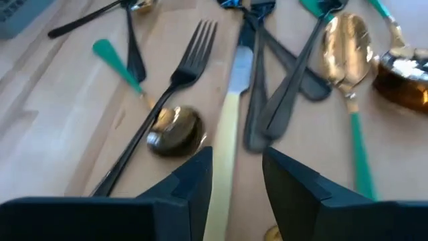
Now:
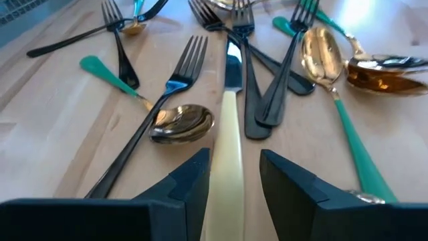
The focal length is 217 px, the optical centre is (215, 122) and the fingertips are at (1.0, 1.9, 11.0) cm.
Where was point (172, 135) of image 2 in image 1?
[166, 146]
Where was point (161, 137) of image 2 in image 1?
[156, 146]
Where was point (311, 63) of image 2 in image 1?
[332, 62]
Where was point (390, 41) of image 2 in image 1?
out of view
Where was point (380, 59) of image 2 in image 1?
[422, 59]
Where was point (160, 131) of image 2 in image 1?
[155, 137]
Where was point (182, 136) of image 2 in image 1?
[174, 148]
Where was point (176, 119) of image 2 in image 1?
[172, 125]
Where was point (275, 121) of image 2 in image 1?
[277, 132]
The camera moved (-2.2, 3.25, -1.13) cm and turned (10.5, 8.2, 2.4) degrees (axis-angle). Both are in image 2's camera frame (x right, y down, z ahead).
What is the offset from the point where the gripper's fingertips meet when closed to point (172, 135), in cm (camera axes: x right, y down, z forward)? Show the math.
Match in image 1: (166, 146)
Lens distortion: small
With the camera's turn undone = (166, 146) rotated by (-10.5, -8.2, -2.4) degrees = (131, 193)
Parallax in y = 193 - 135 = 58 px
Pixels from centre = 193 - 122 = 71 px
Depth = (focal length * move down - pixels from centre * move ahead) / parallax = (217 * 3.25 - 71 * (-1.13)) / 58 = (705.25 - (-80.23)) / 58 = 785.48 / 58 = 13.5 cm
Right of the camera = (x - centre x) * depth / focal length = (172 - 215) * 13.5 / 217 = -2.7 cm
Down from the camera = (y - centre y) * depth / focal length = (135 - 122) * 13.5 / 217 = 0.8 cm
From the fingertips = (right, down, depth) - fingertips = (-2.7, 0.8, 13.5) - (1.0, 1.9, 11.0) = (-3.7, -1.1, 2.5) cm
Between the fingers? no
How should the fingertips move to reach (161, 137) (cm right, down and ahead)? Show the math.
Match in image 1: (156, 146)
Lens distortion: small
With the camera's turn undone = (156, 146) rotated by (-10.5, -8.2, -2.4) degrees = (120, 193)
Parallax in y = 193 - 137 = 56 px
Pixels from centre = 193 - 122 = 71 px
Depth = (focal length * move down - pixels from centre * move ahead) / parallax = (217 * 3.25 - 71 * (-1.13)) / 56 = (705.25 - (-80.23)) / 56 = 785.48 / 56 = 14.0 cm
Right of the camera = (x - centre x) * depth / focal length = (161 - 215) * 14.0 / 217 = -3.5 cm
Down from the camera = (y - centre y) * depth / focal length = (137 - 122) * 14.0 / 217 = 1.0 cm
From the fingertips = (right, down, depth) - fingertips = (-3.5, 1.0, 14.0) - (1.0, 1.9, 11.0) = (-4.5, -0.9, 3.0) cm
Between the fingers? no
